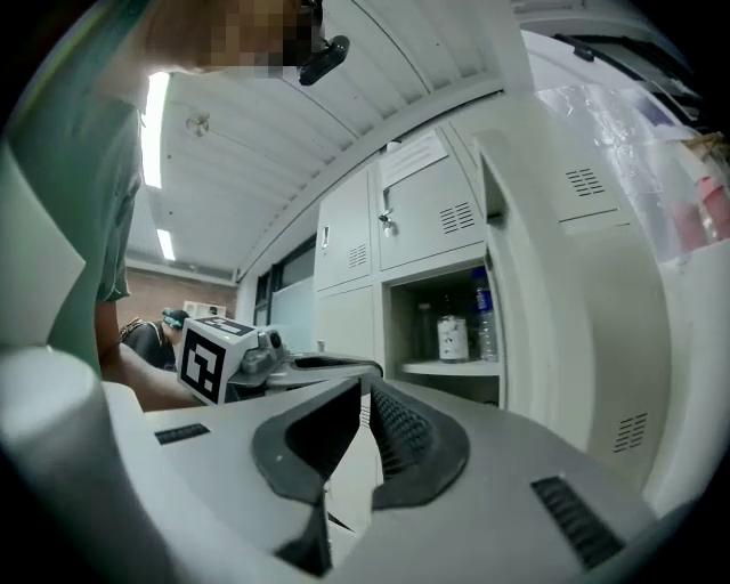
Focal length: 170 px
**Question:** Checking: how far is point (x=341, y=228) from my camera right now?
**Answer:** 58.0 centimeters.

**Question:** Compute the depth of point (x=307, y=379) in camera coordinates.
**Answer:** 12.9 centimeters.

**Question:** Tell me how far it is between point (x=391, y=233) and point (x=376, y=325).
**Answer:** 23.9 centimeters.

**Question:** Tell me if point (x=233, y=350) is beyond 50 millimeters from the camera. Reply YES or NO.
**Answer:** YES.

